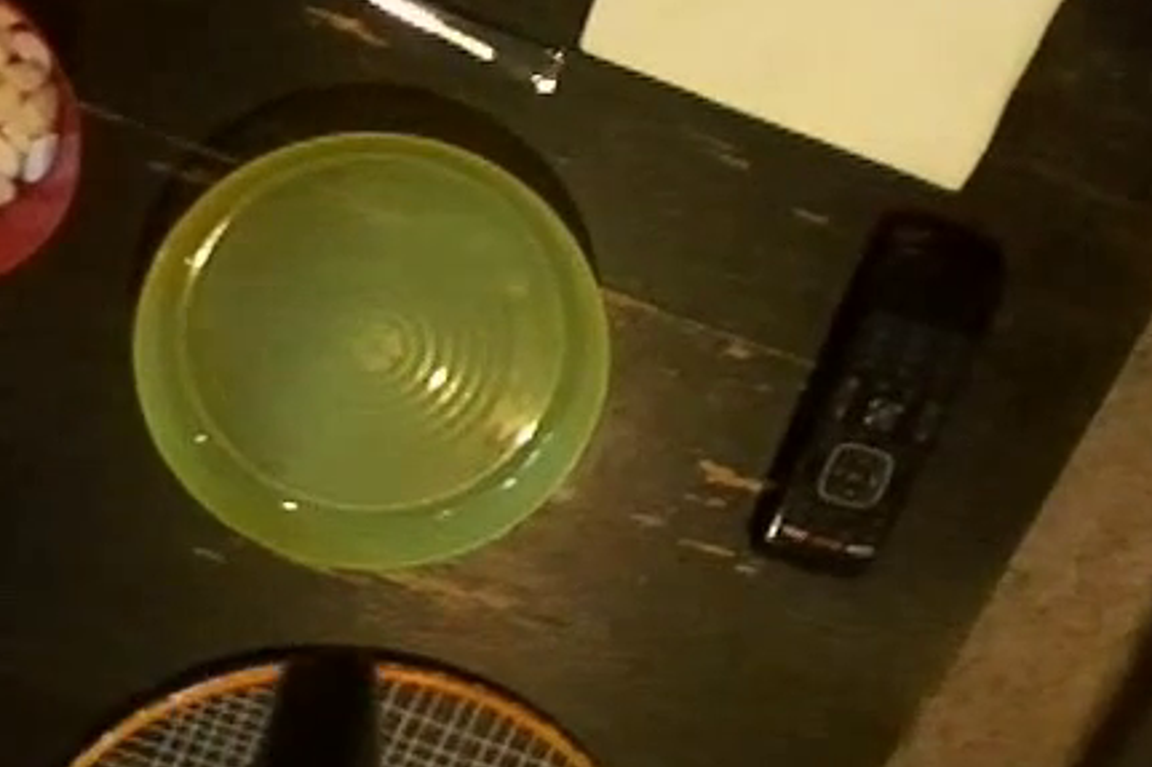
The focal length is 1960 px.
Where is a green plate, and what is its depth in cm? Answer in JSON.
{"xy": [370, 308], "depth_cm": 77.8}
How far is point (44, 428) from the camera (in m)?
0.793
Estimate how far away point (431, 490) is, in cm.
81.7
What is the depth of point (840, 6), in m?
0.734
